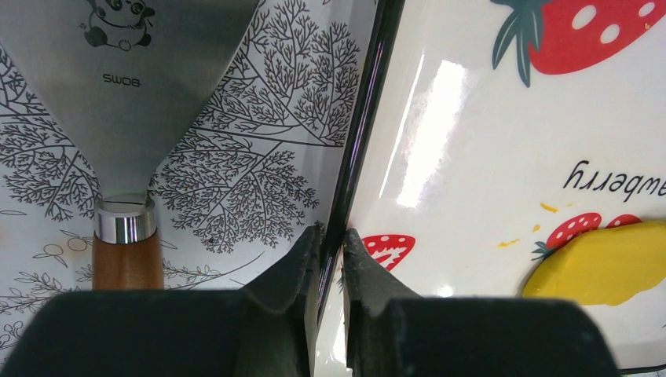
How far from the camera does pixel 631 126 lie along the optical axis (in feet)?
0.532

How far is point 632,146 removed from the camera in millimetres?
169

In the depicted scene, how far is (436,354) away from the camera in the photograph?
31 mm

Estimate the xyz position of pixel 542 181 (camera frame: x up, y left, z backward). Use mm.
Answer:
(5, -104, -168)

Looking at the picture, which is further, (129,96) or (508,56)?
(508,56)

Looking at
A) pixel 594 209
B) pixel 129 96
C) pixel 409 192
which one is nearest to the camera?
pixel 129 96

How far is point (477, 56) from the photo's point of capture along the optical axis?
12.8cm

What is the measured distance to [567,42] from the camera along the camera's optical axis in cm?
13.3

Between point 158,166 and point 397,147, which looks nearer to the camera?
point 158,166

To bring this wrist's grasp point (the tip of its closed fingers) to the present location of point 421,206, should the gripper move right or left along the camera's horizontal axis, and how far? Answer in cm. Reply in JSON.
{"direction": "right", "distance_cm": 4.3}

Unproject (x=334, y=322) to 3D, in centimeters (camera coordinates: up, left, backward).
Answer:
(-7.2, 0.0, -18.7)

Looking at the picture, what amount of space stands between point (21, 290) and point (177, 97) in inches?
4.40

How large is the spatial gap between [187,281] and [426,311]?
15.1cm

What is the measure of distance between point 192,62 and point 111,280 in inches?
3.27

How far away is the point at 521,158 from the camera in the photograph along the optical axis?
0.158 m

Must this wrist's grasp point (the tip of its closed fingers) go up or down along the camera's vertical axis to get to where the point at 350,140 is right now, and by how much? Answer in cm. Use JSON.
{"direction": "up", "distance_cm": 4.0}

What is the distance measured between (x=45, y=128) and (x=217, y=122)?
5.6 cm

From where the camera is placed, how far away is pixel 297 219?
15.6 cm

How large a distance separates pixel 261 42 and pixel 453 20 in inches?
2.70

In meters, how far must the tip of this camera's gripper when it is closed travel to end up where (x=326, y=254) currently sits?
0.010

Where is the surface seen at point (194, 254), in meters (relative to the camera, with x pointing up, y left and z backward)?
(-0.028, 0.064, -0.153)

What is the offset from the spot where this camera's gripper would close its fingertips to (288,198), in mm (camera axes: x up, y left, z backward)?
(16, 18, 0)

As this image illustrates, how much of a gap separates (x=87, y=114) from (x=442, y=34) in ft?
0.407

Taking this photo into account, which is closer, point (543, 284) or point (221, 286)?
point (221, 286)

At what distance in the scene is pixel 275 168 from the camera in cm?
14.1

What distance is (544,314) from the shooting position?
3.3 cm

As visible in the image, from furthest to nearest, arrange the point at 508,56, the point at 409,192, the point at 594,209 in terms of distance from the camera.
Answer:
the point at 594,209 > the point at 409,192 > the point at 508,56
